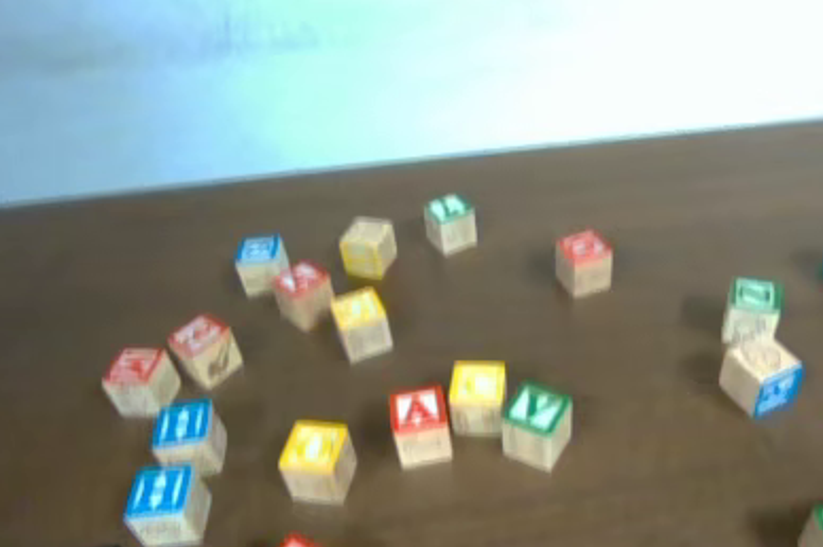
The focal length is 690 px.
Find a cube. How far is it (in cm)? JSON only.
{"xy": [141, 380], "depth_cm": 41.4}
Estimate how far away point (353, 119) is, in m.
0.616
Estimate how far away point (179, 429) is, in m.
0.384
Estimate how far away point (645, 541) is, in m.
0.349
